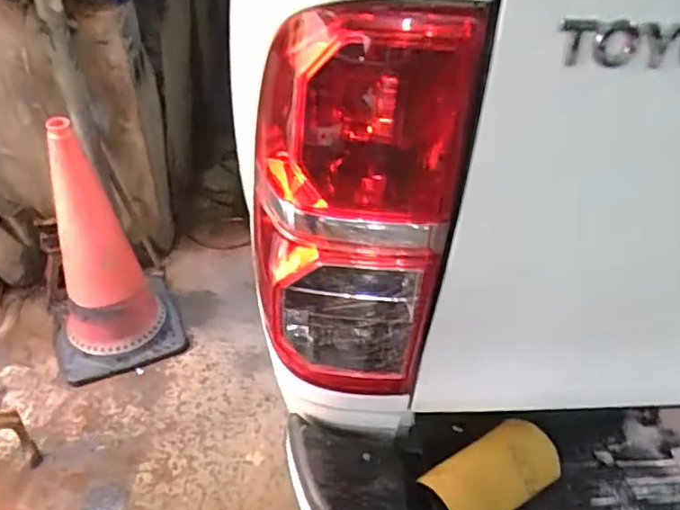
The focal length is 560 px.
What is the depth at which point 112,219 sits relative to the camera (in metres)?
1.532

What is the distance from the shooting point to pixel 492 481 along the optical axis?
56.6 centimetres

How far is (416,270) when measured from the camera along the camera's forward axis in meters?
0.442

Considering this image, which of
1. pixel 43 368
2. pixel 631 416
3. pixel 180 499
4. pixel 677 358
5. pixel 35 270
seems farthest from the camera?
pixel 35 270

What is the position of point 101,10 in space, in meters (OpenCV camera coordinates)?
(-0.649, -0.665, 1.547)

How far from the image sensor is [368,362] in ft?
1.715

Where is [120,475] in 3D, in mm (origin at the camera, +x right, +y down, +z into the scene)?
(-575, 580, 1472)

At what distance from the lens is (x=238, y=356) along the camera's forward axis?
5.824ft

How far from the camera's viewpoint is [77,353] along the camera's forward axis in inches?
69.81

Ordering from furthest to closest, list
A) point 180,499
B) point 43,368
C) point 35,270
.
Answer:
1. point 35,270
2. point 43,368
3. point 180,499

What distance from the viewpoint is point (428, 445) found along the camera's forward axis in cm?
65.0

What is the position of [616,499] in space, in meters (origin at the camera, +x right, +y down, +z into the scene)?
(0.295, 0.261, 0.584)

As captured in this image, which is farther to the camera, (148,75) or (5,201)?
(5,201)

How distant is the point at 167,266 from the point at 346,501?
1.697 meters

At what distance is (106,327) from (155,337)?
147mm

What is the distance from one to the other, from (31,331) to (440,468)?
1.694 metres

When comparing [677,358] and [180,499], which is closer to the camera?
[677,358]

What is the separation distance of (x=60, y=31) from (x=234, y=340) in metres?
1.002

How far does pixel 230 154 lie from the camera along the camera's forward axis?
106.50 inches

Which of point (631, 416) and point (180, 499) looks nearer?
point (631, 416)

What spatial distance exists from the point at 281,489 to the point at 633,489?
103.0 cm

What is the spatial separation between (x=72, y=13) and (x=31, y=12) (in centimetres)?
11.4

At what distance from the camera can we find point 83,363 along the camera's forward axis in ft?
5.772
